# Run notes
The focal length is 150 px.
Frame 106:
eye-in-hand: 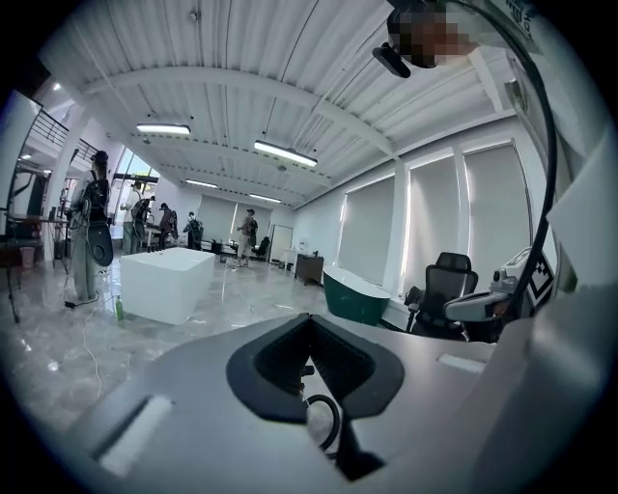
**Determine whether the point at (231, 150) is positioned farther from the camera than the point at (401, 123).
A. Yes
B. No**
A. Yes

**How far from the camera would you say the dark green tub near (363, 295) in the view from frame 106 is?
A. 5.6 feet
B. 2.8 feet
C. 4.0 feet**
A. 5.6 feet

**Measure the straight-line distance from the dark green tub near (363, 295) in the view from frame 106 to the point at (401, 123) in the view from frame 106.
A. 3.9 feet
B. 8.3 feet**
B. 8.3 feet

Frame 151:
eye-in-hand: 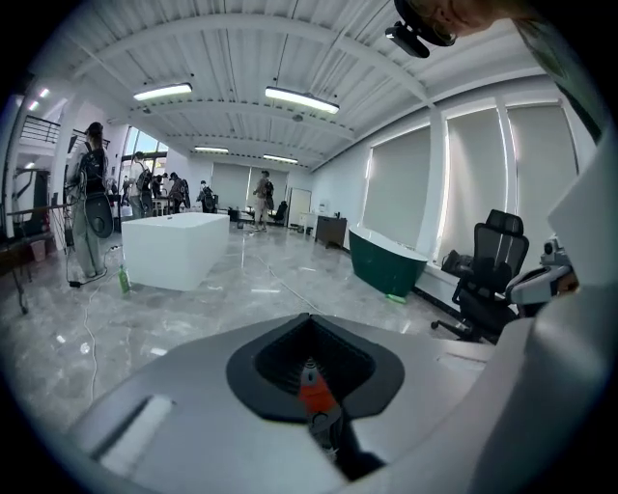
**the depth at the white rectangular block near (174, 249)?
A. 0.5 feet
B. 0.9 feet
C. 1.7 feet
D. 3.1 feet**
D. 3.1 feet

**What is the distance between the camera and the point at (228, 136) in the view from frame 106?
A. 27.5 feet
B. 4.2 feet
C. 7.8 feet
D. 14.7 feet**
C. 7.8 feet

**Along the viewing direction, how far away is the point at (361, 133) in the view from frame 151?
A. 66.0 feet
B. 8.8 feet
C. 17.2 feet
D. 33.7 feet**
B. 8.8 feet

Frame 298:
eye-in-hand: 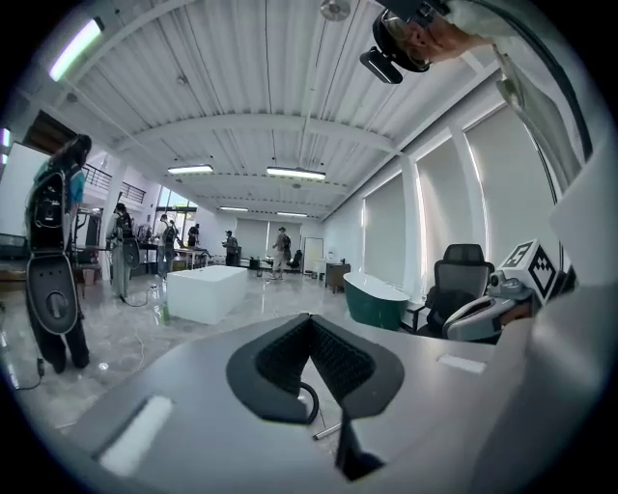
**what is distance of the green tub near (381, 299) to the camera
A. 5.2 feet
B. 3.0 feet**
A. 5.2 feet

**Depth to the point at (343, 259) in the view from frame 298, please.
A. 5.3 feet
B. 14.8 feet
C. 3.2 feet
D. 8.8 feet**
B. 14.8 feet

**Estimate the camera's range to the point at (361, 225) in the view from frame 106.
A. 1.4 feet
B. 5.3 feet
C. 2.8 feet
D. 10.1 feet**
D. 10.1 feet

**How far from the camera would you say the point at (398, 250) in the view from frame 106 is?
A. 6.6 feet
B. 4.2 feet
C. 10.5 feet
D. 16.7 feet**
A. 6.6 feet

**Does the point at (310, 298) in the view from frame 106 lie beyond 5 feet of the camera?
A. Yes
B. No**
A. Yes

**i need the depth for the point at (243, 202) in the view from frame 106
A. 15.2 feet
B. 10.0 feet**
A. 15.2 feet

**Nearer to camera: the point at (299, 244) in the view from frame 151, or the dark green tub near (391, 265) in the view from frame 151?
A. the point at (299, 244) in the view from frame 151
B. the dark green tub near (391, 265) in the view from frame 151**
B. the dark green tub near (391, 265) in the view from frame 151

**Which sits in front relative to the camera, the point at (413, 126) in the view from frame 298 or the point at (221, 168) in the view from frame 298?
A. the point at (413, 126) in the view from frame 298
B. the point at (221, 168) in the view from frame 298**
A. the point at (413, 126) in the view from frame 298

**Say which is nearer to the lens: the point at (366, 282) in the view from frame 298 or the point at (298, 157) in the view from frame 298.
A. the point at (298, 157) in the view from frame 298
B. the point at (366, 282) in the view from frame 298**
B. the point at (366, 282) in the view from frame 298

